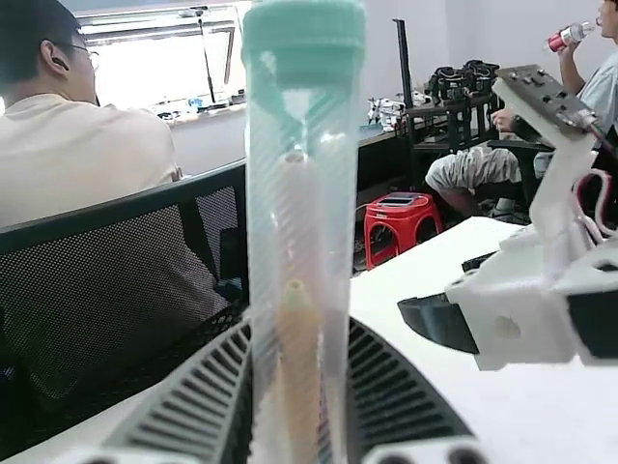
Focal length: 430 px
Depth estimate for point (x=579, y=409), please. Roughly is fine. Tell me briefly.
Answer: Maybe 37 cm.
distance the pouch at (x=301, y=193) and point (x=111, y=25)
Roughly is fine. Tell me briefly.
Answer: approx 196 cm
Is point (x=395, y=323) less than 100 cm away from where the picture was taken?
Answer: yes
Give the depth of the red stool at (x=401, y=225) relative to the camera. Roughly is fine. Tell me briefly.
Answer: Depth: 179 cm.
